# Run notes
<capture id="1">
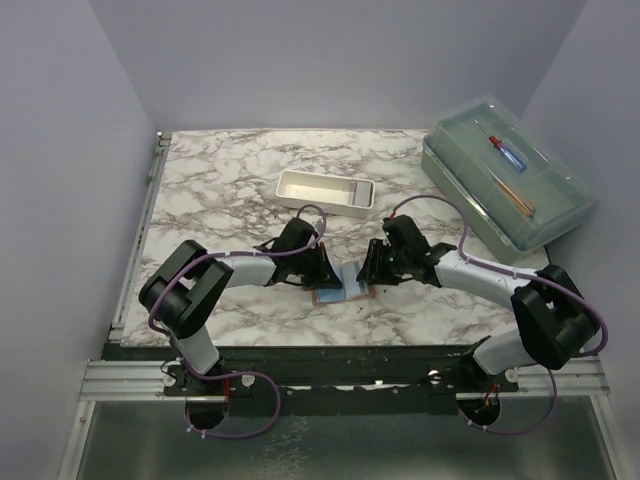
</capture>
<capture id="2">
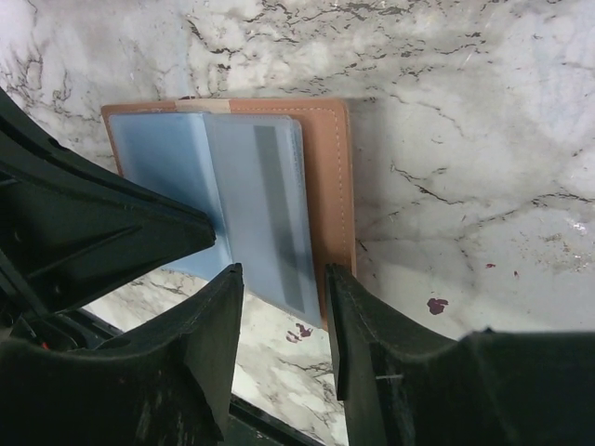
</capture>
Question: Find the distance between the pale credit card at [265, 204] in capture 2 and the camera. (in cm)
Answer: 15.7

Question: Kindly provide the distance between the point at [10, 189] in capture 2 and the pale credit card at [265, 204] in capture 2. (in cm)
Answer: 9.9

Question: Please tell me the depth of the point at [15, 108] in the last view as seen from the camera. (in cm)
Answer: 15.6

